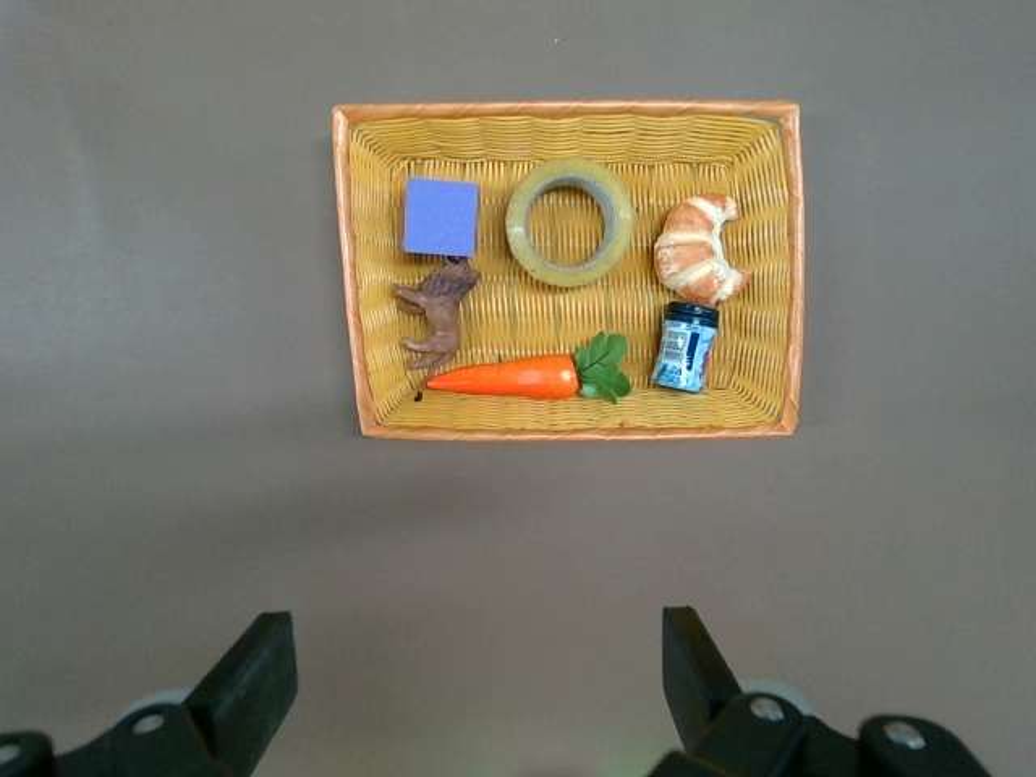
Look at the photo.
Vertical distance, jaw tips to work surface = 44.9 centimetres
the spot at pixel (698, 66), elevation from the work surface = 0.0 centimetres
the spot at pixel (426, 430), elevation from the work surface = 4.9 centimetres
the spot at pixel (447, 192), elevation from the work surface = 6.4 centimetres
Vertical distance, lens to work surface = 60.4 centimetres
